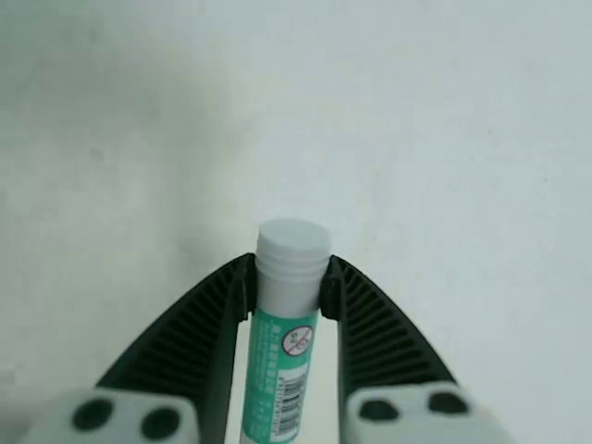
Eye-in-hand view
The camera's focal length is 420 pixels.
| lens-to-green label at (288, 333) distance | 13.4 centimetres |
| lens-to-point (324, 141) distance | 18.5 centimetres |
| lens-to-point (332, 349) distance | 22.5 centimetres |
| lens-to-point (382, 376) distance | 9.1 centimetres |
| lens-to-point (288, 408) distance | 14.2 centimetres |
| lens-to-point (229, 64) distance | 17.4 centimetres |
